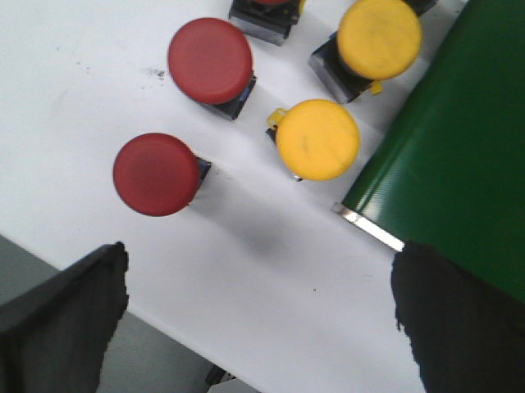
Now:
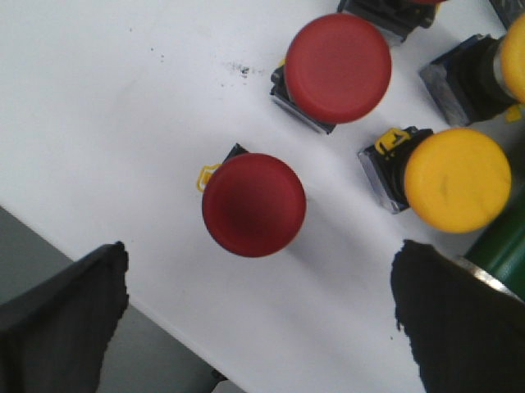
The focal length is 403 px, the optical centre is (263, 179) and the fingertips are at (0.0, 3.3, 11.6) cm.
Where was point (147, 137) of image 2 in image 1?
[82, 138]
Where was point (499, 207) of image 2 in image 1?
[351, 156]
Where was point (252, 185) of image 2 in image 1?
[150, 157]
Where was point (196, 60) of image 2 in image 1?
[117, 68]
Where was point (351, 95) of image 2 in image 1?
[221, 79]
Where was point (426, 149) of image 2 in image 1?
[288, 117]
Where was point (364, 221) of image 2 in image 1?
[279, 192]
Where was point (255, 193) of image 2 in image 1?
[153, 163]
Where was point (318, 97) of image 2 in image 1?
[196, 83]
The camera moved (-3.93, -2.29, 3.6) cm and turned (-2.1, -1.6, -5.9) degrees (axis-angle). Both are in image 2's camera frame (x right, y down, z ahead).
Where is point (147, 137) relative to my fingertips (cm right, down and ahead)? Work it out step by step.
Match in image 1: (82, 138)
Lens distortion: small
With the camera's turn undone = (82, 138) rotated by (2.1, 1.6, 5.9) degrees = (100, 106)
Disparity in x = 100 − 147 = -47 px
Pixels from centre = 100 − 263 = -163 px
Depth = (focal length × move right − pixels from centre × move ahead) ÷ disparity = (403 × (-3.93) − (-163) × 3.6) ÷ (-47) = (-1583.79 − (-586.8)) ÷ (-47) = -996.99 ÷ (-47) = 21.2 cm
Right of the camera = (x − centre x) × depth ÷ focal length = (147 − 263) × 21.2 ÷ 403 = -6.1 cm
Down from the camera = (y − centre y) × depth ÷ focal length = (137 − 179) × 21.2 ÷ 403 = -2.2 cm
Offset = (right, down, depth) − fingertips = (-6.1, -2.2, 21.2) − (0.0, 3.3, 11.6) = (-6.1, -5.5, 9.6) cm
Between the fingers? no
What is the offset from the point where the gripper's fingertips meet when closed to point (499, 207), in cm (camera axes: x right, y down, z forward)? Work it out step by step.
Match in image 1: (351, 156)
Lens distortion: small
With the camera's turn undone = (351, 156) rotated by (2.1, 1.6, 5.9) degrees = (366, 151)
Disparity in x = 366 − 499 = -133 px
Pixels from centre = 366 − 263 = 103 px
Depth = (focal length × move right − pixels from centre × move ahead) ÷ disparity = (403 × (-3.93) − 103 × 3.6) ÷ (-133) = (-1583.79 − 370.8) ÷ (-133) = -1954.59 ÷ (-133) = 14.7 cm
Right of the camera = (x − centre x) × depth ÷ focal length = (499 − 263) × 14.7 ÷ 403 = 8.6 cm
Down from the camera = (y − centre y) × depth ÷ focal length = (207 − 179) × 14.7 ÷ 403 = 1.0 cm
Offset = (right, down, depth) − fingertips = (8.6, 1.0, 14.7) − (0.0, 3.3, 11.6) = (8.6, -2.3, 3.1) cm
Between the fingers? no
